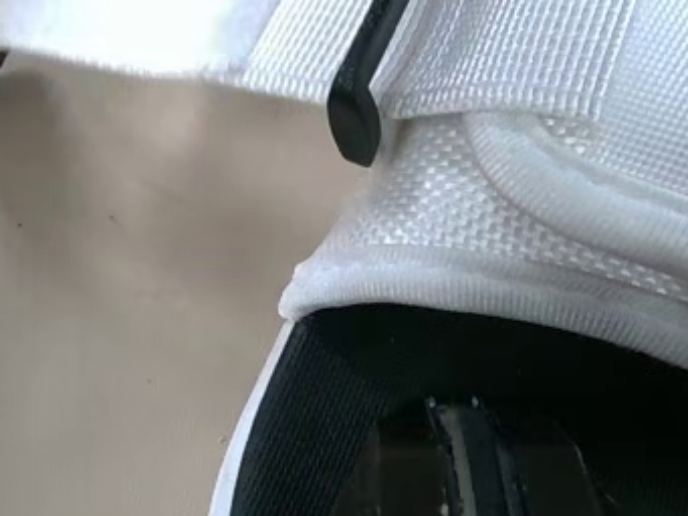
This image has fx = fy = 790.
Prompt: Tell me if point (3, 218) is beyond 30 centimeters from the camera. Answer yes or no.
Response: no

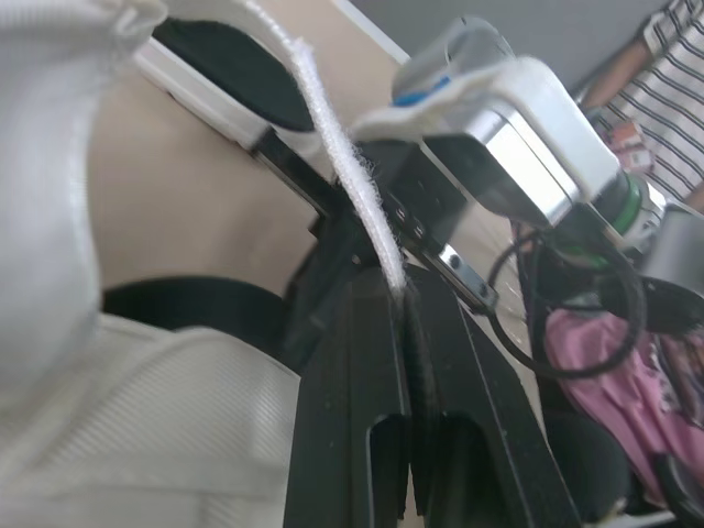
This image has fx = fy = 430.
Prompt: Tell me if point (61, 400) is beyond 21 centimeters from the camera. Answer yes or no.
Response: no

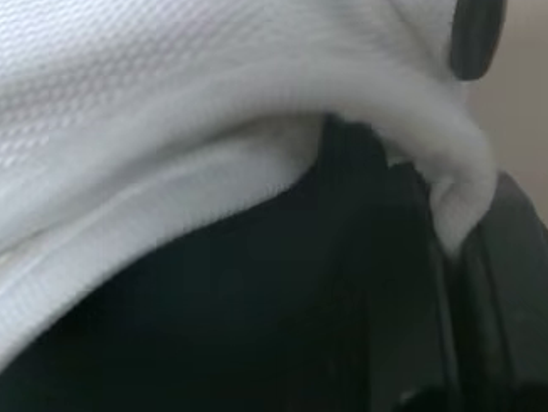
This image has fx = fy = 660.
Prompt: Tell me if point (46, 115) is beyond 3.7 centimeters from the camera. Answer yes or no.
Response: yes

